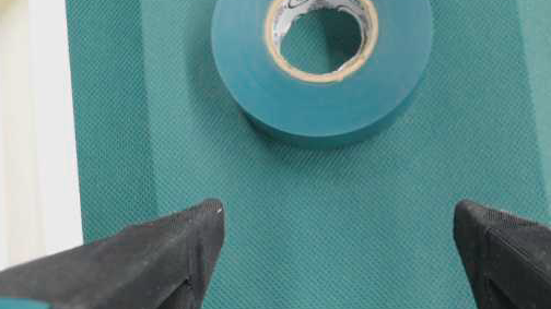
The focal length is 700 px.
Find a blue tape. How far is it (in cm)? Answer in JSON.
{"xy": [300, 111], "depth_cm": 22.1}
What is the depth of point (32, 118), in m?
0.24
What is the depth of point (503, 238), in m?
0.13
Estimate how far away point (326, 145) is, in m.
0.23
